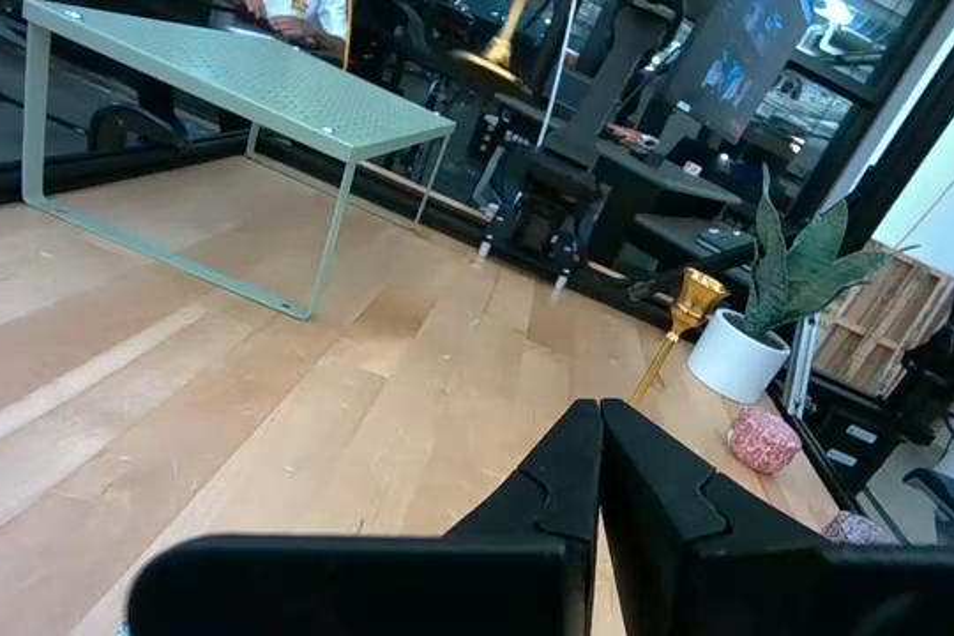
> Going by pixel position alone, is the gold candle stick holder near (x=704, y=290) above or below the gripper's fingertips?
above
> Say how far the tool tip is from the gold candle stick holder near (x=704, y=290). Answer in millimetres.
368
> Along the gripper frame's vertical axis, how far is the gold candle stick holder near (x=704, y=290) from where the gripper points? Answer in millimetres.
75 down
